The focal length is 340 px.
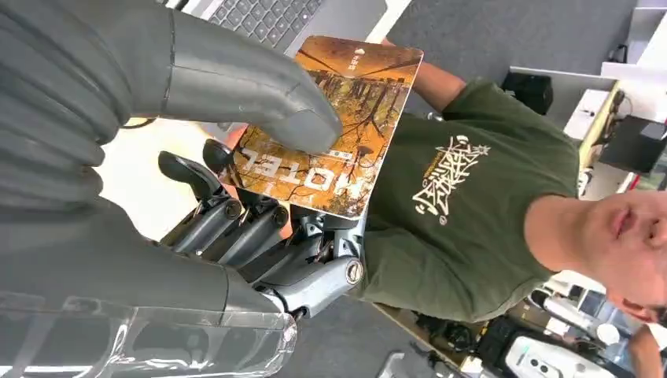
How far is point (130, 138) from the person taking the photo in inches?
15.50

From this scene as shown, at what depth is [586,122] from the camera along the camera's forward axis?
1877 millimetres

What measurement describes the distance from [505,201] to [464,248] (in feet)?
0.366

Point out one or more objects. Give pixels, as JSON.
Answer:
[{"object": "card", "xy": [363, 114]}]

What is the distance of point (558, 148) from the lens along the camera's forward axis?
63.9 cm

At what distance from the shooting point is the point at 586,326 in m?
1.345

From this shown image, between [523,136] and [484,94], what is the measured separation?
131mm

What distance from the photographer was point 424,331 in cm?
183.0

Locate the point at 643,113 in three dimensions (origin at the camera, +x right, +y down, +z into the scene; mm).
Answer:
(1777, -451, 1934)

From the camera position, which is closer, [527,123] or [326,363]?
[527,123]

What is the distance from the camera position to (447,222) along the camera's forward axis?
24.89 inches

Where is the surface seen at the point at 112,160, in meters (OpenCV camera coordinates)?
(-0.255, -0.036, 0.387)

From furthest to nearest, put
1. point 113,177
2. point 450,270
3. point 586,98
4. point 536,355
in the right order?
point 586,98, point 536,355, point 450,270, point 113,177

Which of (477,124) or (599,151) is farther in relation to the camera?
(599,151)

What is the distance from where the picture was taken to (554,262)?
0.556m

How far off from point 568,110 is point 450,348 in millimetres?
1618

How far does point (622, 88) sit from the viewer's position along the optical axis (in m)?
1.915

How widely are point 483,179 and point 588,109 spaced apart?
1.756 meters
